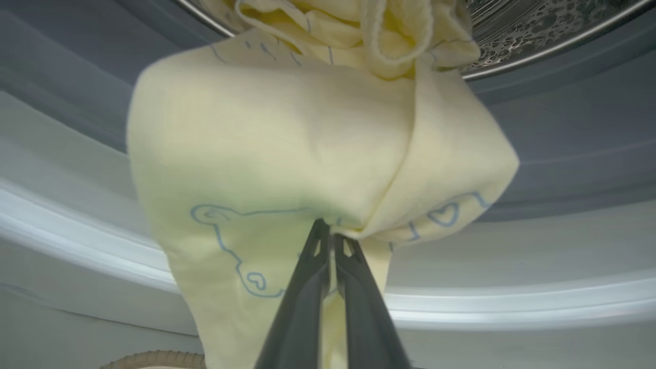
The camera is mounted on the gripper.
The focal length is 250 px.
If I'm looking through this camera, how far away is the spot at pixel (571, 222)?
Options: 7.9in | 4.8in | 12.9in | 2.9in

4.8in

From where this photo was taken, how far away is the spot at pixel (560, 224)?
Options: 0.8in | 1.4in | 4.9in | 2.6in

4.9in

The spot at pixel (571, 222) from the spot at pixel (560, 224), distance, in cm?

0.5cm.

